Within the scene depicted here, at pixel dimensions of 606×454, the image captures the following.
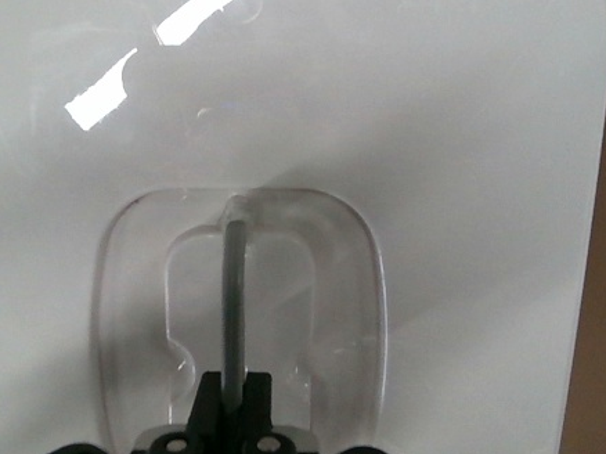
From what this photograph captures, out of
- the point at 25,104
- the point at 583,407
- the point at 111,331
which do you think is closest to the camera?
the point at 25,104

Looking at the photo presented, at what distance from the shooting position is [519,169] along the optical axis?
0.592 ft

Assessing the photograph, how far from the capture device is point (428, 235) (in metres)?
0.184

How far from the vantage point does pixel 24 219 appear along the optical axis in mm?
164

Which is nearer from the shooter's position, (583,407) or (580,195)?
(580,195)

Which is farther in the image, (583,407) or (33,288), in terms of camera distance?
(583,407)

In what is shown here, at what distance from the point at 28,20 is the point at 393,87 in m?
0.111

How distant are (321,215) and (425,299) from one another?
0.047 m

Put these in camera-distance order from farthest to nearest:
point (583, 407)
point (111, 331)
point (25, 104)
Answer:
point (583, 407)
point (111, 331)
point (25, 104)

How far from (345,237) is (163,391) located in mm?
84

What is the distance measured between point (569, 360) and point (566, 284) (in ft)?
0.096

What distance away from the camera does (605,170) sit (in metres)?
0.510

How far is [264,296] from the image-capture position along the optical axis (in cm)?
18.7

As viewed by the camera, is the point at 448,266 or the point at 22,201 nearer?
the point at 22,201

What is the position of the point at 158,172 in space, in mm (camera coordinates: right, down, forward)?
(-47, -18, 170)

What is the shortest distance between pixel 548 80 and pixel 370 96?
0.189 ft

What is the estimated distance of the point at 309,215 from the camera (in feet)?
0.599

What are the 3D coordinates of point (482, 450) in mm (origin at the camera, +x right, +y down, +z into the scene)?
(65, 81, 203)

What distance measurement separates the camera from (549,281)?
0.632 ft

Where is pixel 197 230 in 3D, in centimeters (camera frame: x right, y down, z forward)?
(-3.6, 0.1, 17.8)

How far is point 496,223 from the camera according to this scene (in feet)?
0.607

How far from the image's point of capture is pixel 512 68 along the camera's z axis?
0.558 ft
